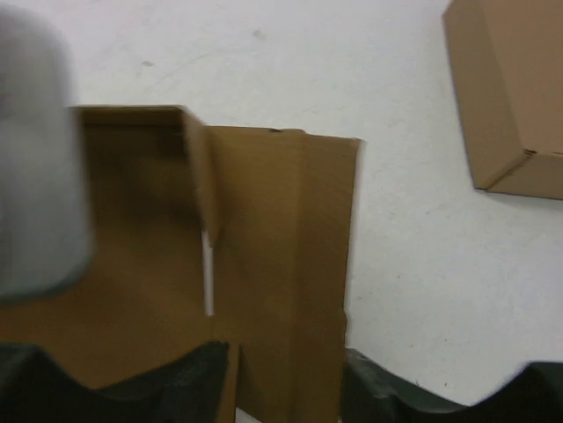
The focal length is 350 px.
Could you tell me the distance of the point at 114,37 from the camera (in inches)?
15.01

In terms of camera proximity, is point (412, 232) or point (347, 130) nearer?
point (412, 232)

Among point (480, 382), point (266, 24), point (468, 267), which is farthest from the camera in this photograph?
point (266, 24)

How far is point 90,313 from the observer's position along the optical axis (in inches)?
9.43

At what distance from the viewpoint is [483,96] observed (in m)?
0.320

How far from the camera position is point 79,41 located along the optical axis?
37.5 cm

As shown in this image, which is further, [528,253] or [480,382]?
[528,253]

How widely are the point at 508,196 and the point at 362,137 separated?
14.4cm

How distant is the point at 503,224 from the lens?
0.994 feet

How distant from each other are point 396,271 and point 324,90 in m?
0.201

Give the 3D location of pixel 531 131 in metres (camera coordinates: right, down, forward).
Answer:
(0.199, -0.062, 0.270)

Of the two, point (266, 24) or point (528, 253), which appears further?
point (266, 24)

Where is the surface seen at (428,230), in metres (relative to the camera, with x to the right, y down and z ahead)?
(0.128, 0.017, 0.296)

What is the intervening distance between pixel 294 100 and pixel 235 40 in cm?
10.9

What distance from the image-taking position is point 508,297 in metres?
0.273

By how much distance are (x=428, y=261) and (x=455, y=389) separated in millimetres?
94

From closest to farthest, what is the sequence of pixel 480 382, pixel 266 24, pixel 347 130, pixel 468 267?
pixel 480 382
pixel 468 267
pixel 347 130
pixel 266 24

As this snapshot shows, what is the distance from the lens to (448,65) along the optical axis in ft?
1.285

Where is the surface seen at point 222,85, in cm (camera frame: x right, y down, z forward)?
(-6.0, -12.9, 35.8)

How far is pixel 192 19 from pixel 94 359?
1.201 ft

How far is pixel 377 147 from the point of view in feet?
1.092

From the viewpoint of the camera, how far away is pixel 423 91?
0.371m

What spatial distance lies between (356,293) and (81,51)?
1.227ft
